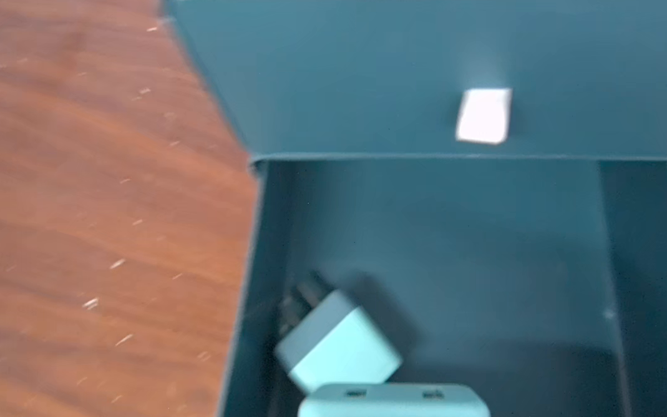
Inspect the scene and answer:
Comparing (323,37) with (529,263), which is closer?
(323,37)

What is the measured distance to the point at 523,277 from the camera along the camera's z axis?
0.226m

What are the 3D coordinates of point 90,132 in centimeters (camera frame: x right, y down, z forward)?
(-16.4, -4.8, 30.5)

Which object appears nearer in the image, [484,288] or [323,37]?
[323,37]

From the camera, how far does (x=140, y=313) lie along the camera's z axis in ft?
0.802

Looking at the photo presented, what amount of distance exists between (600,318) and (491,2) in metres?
0.182

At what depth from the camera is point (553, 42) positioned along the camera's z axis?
115mm

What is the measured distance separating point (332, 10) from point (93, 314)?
21.7 centimetres

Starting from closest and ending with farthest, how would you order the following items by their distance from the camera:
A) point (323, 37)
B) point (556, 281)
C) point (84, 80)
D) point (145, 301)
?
point (323, 37), point (556, 281), point (145, 301), point (84, 80)

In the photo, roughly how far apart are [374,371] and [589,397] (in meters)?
0.112

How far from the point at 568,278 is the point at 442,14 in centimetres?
17.4

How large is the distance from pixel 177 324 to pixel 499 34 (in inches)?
8.26

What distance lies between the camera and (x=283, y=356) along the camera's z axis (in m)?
0.198

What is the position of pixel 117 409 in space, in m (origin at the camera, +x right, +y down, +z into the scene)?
(-0.111, 0.098, 0.224)

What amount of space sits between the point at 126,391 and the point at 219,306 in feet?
0.199

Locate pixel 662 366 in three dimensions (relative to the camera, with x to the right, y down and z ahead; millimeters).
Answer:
(148, 67, 174)

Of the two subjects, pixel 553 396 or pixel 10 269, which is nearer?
pixel 553 396

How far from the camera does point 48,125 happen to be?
0.310 m

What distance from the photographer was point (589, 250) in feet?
0.748

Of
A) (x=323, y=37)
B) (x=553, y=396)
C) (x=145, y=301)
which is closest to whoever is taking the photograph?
(x=323, y=37)

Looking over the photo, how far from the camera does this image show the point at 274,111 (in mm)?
148

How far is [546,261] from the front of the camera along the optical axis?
0.228 m

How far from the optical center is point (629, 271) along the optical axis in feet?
0.673
